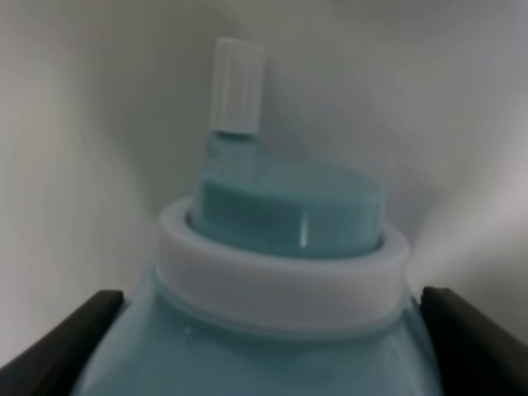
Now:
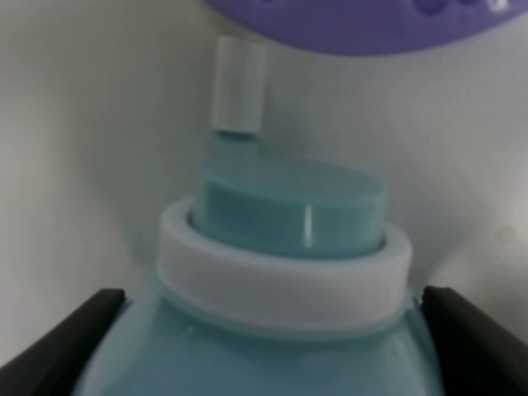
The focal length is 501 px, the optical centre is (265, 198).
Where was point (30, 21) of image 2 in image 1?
out of view
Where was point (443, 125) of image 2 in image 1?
[510, 76]
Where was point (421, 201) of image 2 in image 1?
[483, 150]
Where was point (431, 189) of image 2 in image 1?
[494, 138]
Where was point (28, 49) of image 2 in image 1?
out of view
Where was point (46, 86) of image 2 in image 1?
[125, 27]
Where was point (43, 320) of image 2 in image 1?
[108, 257]
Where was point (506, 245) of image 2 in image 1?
out of view
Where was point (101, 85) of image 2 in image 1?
[179, 28]
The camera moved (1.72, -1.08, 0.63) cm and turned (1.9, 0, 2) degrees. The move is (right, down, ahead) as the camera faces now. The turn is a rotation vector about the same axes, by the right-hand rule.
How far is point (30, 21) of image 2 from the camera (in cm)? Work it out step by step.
Match in image 1: out of view, so can't triangulate
Depth by eye ≈ 12.4 cm
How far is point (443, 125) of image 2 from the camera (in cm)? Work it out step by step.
Match in image 1: (510, 76)
Lens distortion: small
Corrected for the turn = (510, 76) rotated by (-1.9, 0, -2) degrees = (504, 85)
Disparity in x = 504 - 443 = 61 px
Pixels from centre = 504 - 265 = 239 px
Depth = (focal length × move right - pixels from centre × move ahead) / disparity = (501 × 1.72 - 239 × 0.63) / 61 = (861.72 - 150.57) / 61 = 711.15 / 61 = 11.7 cm
